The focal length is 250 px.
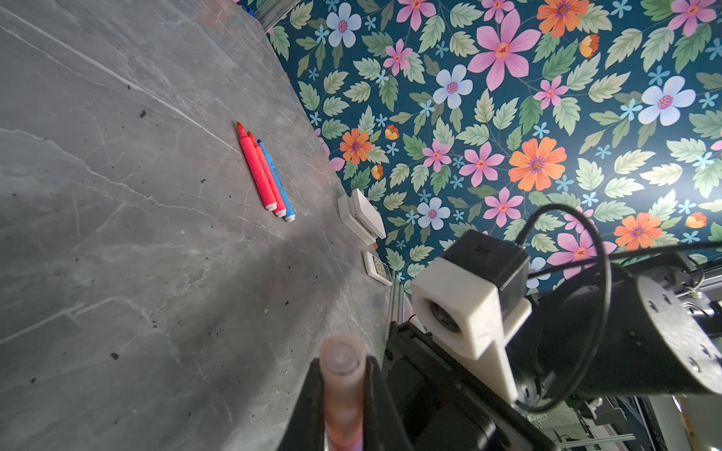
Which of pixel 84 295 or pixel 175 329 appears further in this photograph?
pixel 175 329

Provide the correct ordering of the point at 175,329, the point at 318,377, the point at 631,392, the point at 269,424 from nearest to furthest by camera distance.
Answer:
1. the point at 318,377
2. the point at 631,392
3. the point at 175,329
4. the point at 269,424

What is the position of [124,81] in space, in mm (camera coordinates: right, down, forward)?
(-199, -124, 226)

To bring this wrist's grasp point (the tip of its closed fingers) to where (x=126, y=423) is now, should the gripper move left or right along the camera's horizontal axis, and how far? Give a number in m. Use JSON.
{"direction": "left", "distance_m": 0.124}

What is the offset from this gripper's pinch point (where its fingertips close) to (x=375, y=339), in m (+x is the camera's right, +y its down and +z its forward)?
(0.056, 0.144, 0.378)

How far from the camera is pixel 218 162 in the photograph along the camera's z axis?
0.957ft

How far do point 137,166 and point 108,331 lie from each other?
12.3 centimetres

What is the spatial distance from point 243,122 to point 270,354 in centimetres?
30.0

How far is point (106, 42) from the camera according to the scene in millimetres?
227

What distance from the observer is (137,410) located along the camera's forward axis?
0.149m

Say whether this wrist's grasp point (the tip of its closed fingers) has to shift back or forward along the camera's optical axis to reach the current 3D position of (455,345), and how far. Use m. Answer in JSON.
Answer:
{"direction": "forward", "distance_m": 0.020}

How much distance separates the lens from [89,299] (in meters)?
0.149

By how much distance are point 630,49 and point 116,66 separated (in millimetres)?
856

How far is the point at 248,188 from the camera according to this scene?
1.053 feet

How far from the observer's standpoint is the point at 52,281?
0.139 m

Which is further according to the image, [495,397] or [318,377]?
[495,397]

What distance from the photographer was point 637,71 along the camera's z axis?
52.0 cm

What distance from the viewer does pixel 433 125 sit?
643 millimetres

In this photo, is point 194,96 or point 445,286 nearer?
point 445,286

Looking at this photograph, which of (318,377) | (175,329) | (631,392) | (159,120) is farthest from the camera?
(159,120)

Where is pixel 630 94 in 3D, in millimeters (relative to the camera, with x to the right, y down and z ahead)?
(599, -265, 532)

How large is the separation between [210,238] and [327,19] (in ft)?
2.062

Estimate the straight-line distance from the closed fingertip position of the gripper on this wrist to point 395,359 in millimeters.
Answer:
88

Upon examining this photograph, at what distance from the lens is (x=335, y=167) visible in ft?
2.408

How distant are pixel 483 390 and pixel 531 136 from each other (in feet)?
2.135

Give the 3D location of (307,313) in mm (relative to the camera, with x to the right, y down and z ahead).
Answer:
(-50, 103, 327)

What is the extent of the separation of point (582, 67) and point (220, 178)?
745 millimetres
